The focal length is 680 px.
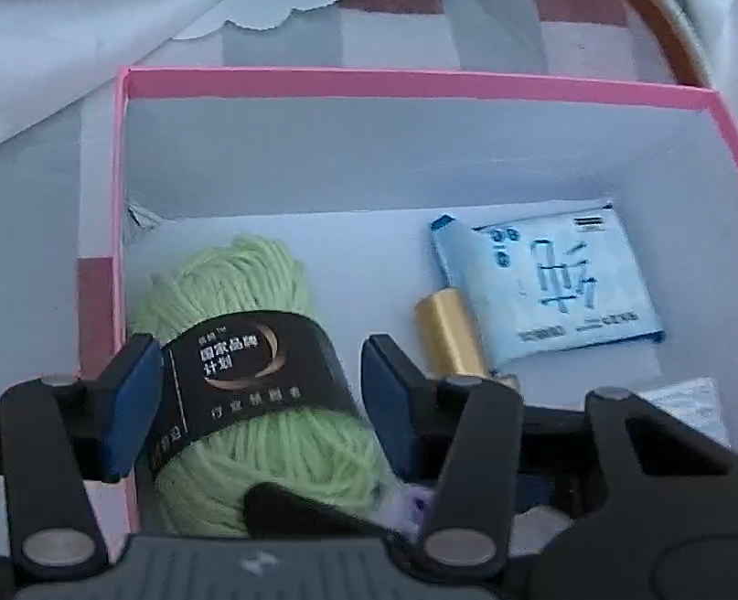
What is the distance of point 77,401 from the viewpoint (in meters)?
0.11

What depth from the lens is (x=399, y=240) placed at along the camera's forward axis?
1.124 feet

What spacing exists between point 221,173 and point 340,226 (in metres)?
0.07

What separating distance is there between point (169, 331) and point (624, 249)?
25.5cm

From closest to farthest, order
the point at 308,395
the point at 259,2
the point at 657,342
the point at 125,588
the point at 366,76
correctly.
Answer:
1. the point at 125,588
2. the point at 308,395
3. the point at 366,76
4. the point at 259,2
5. the point at 657,342

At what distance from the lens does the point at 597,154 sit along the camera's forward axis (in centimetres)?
33.4

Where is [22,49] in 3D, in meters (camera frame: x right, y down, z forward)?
(-0.151, -0.108, 0.258)

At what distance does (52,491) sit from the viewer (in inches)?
2.72

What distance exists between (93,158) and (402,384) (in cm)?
24.3

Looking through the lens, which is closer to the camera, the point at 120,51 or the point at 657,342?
the point at 120,51

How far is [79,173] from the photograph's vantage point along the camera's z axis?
0.30 meters

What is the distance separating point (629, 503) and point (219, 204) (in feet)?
0.86

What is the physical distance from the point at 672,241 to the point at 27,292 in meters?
0.33

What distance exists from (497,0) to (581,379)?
0.709ft

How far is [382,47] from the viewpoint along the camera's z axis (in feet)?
1.15

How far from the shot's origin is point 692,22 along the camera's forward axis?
1.036ft

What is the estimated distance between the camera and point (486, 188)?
0.35m

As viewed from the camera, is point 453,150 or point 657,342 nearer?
point 453,150

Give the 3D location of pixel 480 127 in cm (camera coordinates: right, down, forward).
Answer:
(5.0, -7.3, 28.9)

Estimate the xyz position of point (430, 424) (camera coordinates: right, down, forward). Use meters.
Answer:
(0.011, 0.021, 0.115)

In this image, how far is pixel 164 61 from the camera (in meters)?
0.31

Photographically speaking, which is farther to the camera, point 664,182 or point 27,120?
point 664,182

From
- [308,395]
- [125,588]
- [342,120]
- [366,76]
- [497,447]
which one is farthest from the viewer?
[342,120]
